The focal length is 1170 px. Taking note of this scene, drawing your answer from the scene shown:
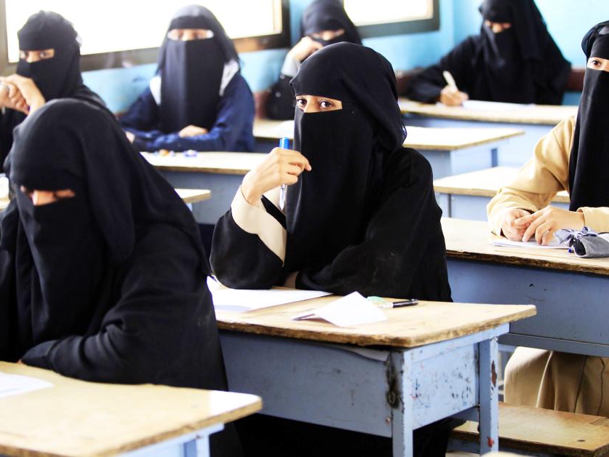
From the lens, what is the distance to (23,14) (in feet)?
17.1

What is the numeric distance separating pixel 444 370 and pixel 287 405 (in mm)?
353

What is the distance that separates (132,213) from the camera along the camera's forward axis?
226 cm

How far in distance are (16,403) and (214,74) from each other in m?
3.89

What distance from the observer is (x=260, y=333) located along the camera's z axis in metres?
2.44

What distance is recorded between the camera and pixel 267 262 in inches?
111

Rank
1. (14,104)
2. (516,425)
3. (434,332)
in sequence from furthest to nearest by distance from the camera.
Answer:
(14,104) → (516,425) → (434,332)

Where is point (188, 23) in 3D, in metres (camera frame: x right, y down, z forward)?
(-0.56, -1.00, 5.66)

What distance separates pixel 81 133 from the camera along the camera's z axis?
2.15 meters

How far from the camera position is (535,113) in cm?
647

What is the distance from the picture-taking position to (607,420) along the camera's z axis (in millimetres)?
2855

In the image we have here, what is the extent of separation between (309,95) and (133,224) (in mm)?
759

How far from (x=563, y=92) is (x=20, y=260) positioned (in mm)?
5688

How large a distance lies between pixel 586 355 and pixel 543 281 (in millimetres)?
256

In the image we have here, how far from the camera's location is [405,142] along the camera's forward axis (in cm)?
506

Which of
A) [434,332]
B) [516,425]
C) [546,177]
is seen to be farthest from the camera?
[546,177]

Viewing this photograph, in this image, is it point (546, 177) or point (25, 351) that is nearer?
point (25, 351)

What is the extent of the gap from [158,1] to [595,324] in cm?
368

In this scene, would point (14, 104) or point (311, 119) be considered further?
point (14, 104)

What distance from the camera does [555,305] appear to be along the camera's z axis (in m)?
2.99

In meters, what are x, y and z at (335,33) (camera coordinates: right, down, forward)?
(0.18, -1.11, 6.65)

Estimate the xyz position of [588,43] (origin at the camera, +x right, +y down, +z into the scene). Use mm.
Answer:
(810, -529, 3340)

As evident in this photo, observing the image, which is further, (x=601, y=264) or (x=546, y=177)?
(x=546, y=177)
